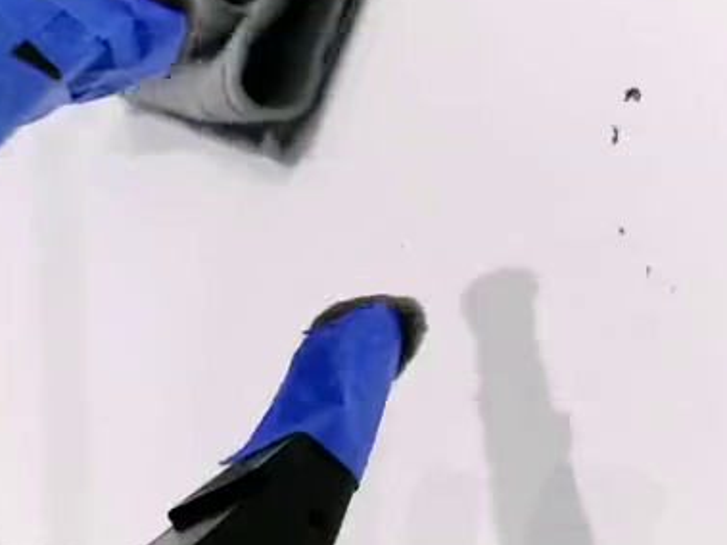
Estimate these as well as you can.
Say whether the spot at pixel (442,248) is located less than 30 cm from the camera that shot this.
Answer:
yes
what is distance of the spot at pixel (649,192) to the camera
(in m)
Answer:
~0.14 m
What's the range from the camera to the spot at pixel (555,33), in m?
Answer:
~0.16 m
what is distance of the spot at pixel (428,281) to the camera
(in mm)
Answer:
~175 mm
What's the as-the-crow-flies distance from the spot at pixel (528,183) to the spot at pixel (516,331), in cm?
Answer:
~3 cm
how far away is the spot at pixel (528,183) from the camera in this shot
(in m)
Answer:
~0.16 m
